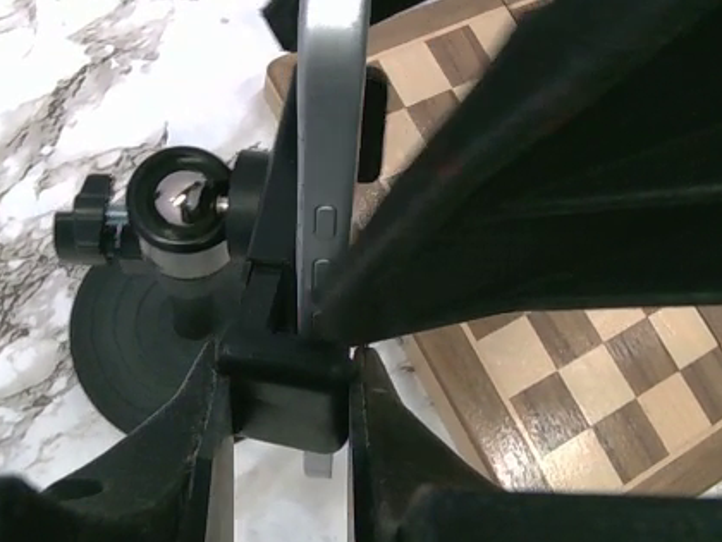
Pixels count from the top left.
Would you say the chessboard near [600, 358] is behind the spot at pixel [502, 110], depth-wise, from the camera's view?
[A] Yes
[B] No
[A] Yes
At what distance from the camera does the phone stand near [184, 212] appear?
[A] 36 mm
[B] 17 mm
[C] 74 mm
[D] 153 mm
[D] 153 mm
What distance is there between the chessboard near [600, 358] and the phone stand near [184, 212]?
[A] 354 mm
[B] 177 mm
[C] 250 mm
[C] 250 mm
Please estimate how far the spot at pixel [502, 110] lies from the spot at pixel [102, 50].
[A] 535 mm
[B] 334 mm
[B] 334 mm
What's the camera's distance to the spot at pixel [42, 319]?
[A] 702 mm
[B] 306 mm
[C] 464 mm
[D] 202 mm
[B] 306 mm
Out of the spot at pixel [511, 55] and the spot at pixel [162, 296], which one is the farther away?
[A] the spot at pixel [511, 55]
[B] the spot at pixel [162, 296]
[B] the spot at pixel [162, 296]
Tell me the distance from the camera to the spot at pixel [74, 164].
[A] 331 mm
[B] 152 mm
[A] 331 mm
